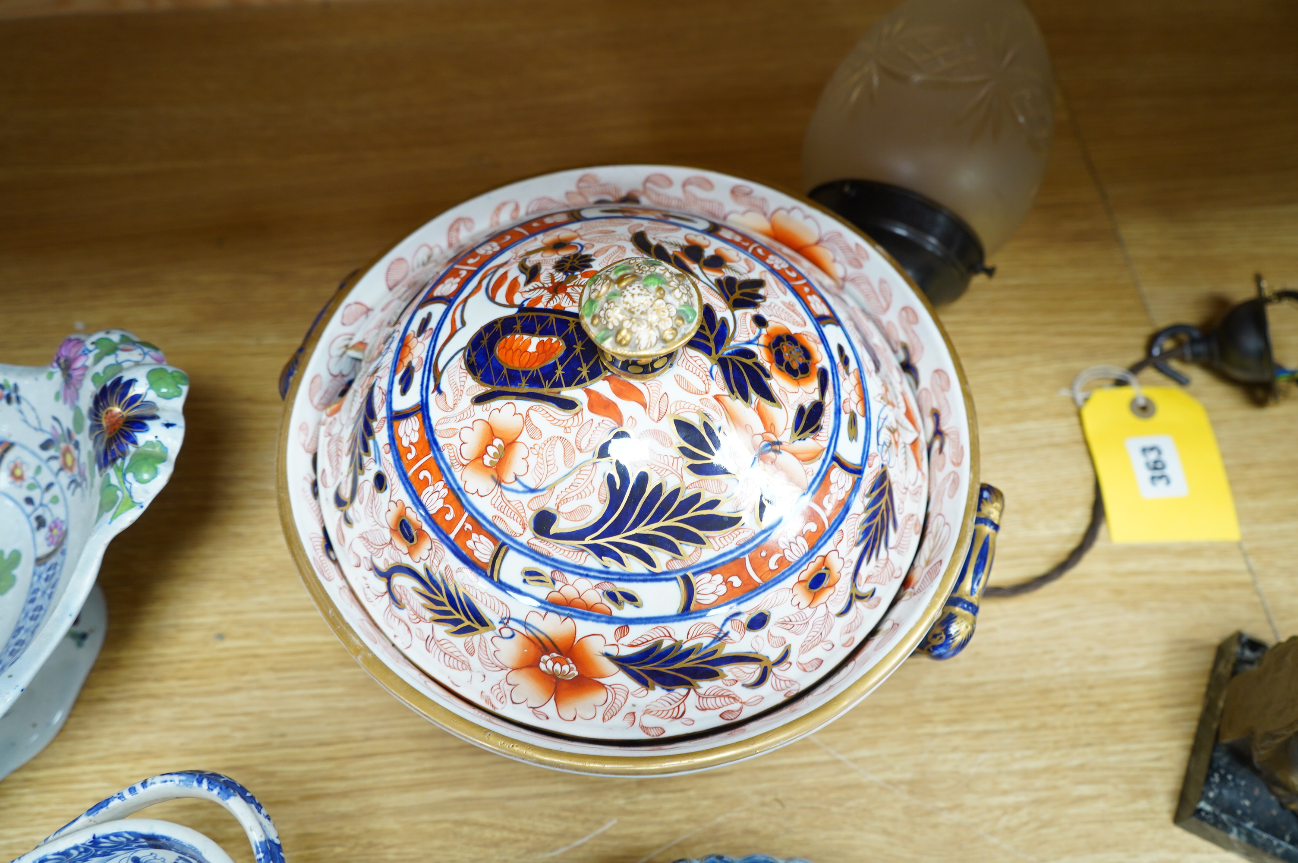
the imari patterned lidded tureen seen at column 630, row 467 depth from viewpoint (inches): 13.4
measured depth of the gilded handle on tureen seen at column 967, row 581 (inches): 15.4
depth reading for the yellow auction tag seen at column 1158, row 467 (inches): 21.1
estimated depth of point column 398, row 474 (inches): 14.3
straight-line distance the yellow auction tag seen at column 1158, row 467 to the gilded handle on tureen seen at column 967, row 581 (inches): 8.4
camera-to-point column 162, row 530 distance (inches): 19.8
